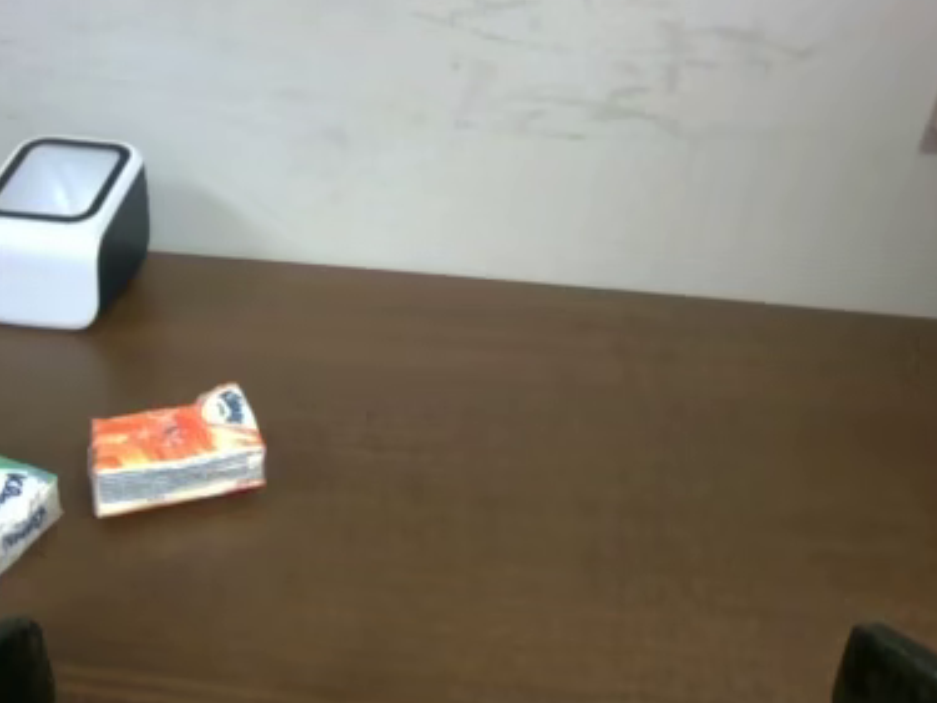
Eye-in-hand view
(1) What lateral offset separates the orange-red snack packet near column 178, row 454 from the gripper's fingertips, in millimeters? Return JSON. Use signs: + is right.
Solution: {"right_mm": -117}
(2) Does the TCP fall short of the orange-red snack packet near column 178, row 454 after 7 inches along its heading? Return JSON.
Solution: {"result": true}
